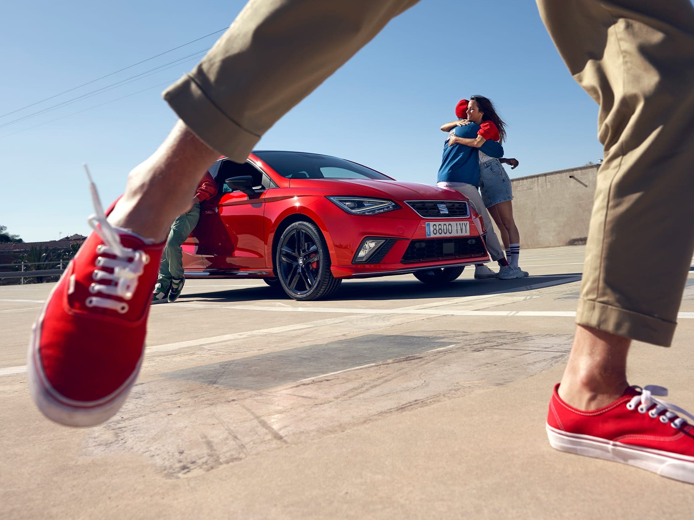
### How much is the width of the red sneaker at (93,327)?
0.117 metres

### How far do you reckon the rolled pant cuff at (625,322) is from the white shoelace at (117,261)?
0.596 metres

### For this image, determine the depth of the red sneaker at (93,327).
0.777 metres

